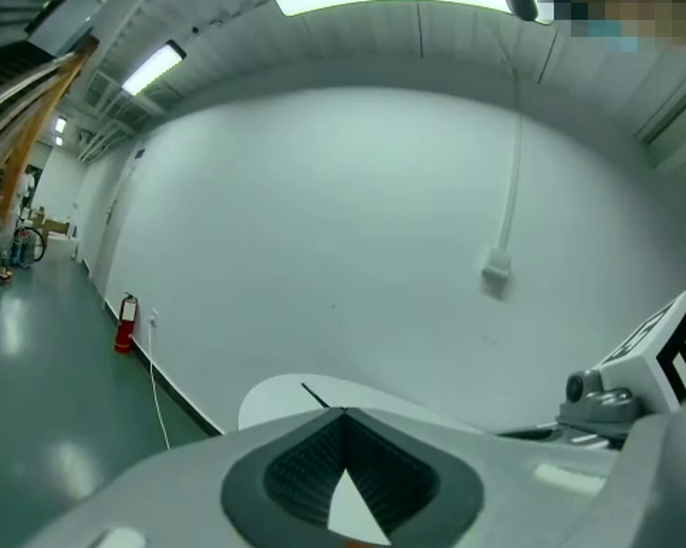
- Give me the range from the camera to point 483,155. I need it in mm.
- Roughly 754 millimeters
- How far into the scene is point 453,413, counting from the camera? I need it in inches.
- Roughly 23.9 inches
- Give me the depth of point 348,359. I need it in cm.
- Roughly 75.1 centimeters
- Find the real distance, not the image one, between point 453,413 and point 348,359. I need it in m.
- Roughly 0.430 meters
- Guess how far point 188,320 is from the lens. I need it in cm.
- Roughly 103.5 centimeters
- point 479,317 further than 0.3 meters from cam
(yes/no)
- Yes
